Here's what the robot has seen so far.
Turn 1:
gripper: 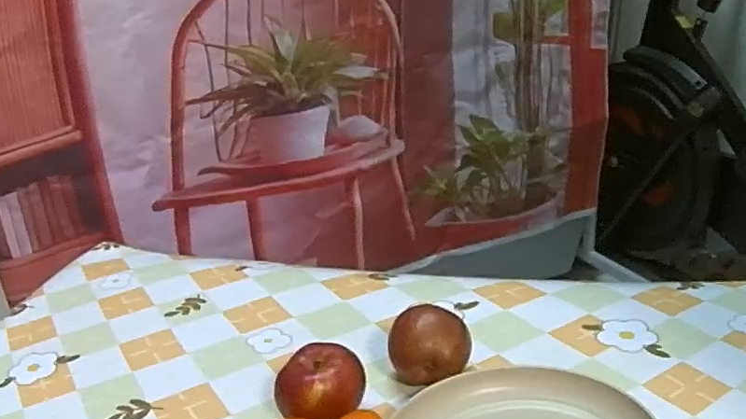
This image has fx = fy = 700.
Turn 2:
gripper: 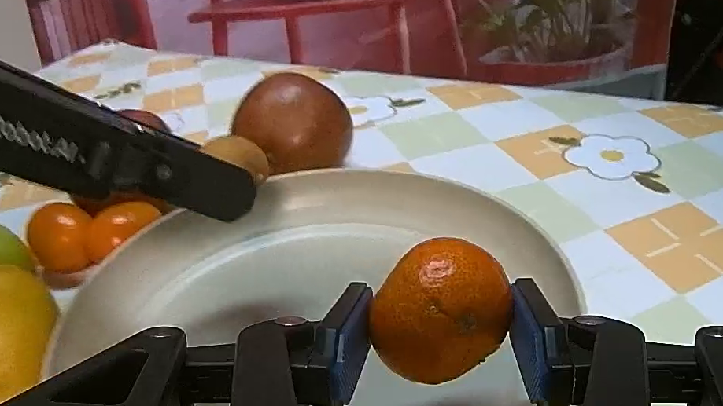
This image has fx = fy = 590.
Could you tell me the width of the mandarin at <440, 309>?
around 3.1 centimeters
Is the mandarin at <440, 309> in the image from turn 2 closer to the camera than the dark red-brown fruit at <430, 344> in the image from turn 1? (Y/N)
Y
